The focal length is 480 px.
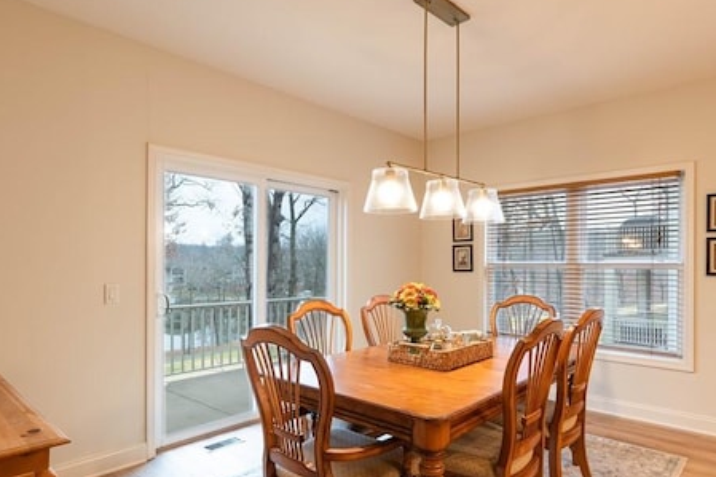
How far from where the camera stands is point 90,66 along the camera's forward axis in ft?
9.41

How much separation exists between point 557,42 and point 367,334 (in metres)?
2.16

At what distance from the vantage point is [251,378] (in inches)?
70.0

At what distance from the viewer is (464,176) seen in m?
4.86

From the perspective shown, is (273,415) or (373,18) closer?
(273,415)

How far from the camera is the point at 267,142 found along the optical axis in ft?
12.3

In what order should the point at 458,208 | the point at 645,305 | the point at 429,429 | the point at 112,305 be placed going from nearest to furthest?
the point at 429,429 → the point at 458,208 → the point at 112,305 → the point at 645,305

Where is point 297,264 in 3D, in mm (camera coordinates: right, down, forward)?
(-509, 223, 4046)

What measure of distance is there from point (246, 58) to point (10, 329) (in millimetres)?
2121

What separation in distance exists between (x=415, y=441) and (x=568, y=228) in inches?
122

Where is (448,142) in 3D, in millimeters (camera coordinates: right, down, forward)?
(959, -994, 5022)

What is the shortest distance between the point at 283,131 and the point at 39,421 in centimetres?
267

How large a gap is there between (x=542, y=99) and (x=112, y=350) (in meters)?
3.64

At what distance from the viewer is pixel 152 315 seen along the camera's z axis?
3.07 meters

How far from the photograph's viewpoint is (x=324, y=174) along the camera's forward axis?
418 cm

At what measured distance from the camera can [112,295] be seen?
2911mm

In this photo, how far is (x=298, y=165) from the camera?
398 cm

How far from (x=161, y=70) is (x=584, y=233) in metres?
3.49

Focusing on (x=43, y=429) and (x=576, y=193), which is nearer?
(x=43, y=429)

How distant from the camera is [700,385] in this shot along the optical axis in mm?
3351

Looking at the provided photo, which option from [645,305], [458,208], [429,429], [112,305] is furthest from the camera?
[645,305]

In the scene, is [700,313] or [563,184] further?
[563,184]

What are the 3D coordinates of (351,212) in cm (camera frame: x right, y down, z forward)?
(-5, -23, 438)
